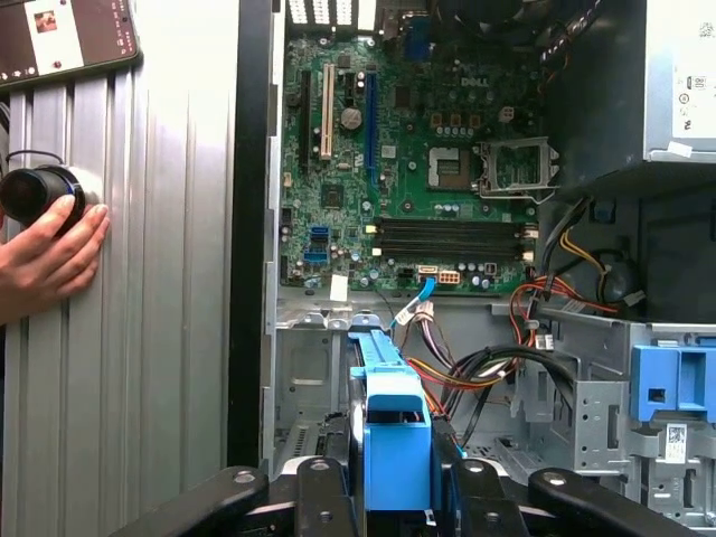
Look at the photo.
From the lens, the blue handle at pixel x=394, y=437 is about 14 cm away.
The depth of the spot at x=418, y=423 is 14 cm.
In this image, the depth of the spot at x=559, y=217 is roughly 43 cm.
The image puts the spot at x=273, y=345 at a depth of 27 cm.
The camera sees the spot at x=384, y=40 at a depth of 41 cm.
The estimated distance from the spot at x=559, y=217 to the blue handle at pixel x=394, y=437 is 37 cm.
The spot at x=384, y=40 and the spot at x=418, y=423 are 38 cm apart.
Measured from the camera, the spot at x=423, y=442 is 14 cm away.
